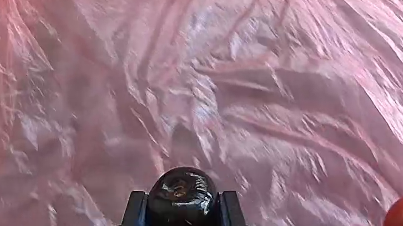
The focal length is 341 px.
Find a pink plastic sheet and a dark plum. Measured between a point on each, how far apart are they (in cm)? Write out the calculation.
Pink plastic sheet: at (66, 72), depth: about 19.8 cm
Dark plum: at (182, 209), depth: about 10.5 cm
Offset in the image plane: about 8.9 cm
Depth offset = 19.8 - 10.5 = 9.3 cm
Total distance = sqrt(offset in the image plane^2 + depth offset^2) = sqrt(8.9^2 + 9.3^2) = 12.9 cm
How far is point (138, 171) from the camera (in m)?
0.171
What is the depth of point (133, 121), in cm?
18.6
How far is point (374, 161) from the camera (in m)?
0.180
